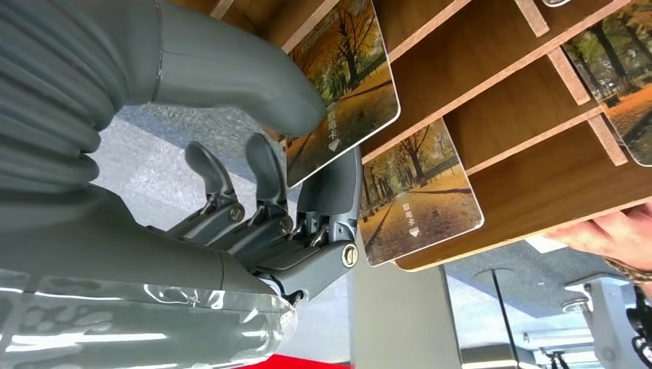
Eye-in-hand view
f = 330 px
Find the distance between the spot at x=618, y=109 and the camera. A rough figure will do. Write numbers in words.
Answer: ten centimetres
camera to the spot at x=622, y=96 distance pls
A rough figure will do. Write numbers in words.
Answer: ten centimetres
Tell me how far into the scene the spot at x=596, y=79 sits, measured from the camera. A rough figure will do. Write numbers in words.
Answer: ten centimetres
